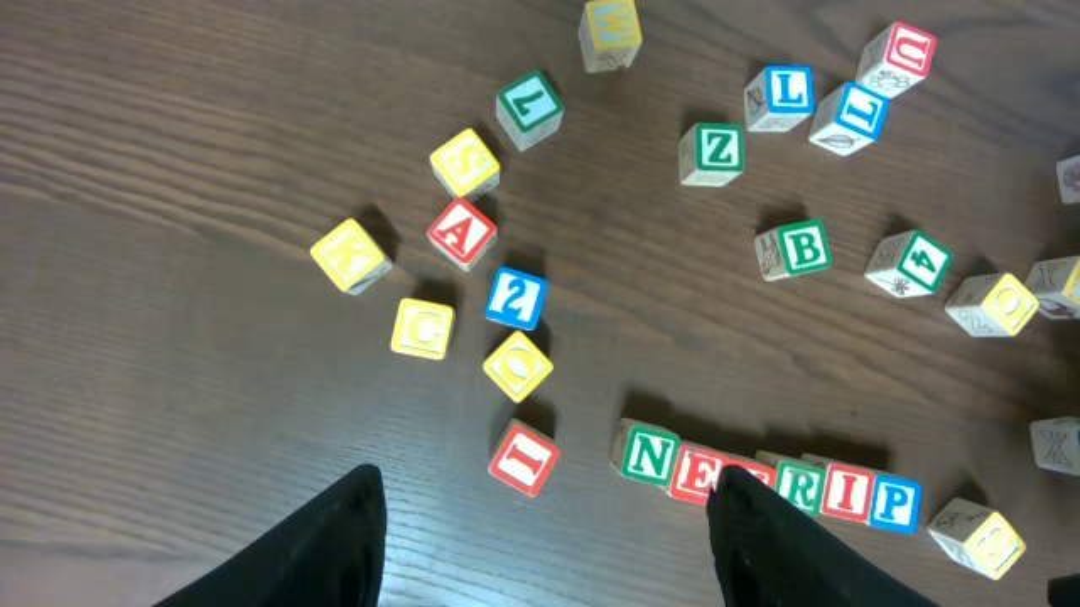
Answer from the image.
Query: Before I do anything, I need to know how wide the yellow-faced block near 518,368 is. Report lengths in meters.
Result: 0.030 meters
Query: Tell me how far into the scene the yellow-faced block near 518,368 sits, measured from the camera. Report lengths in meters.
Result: 0.307 meters
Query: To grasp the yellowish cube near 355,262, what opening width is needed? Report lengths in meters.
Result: 0.030 meters
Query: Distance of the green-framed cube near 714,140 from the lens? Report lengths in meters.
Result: 0.328 meters
